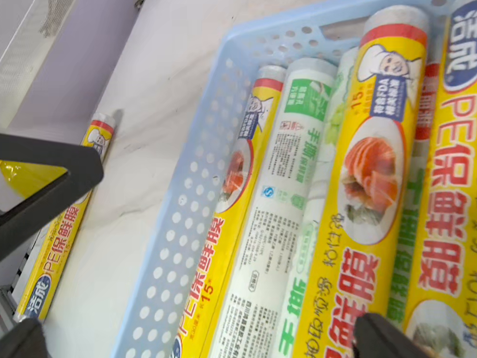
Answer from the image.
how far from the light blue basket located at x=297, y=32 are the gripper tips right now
Something like 248 mm.
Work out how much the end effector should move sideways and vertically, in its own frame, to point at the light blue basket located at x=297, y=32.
It's 84 mm right and 46 mm up in the gripper's frame.
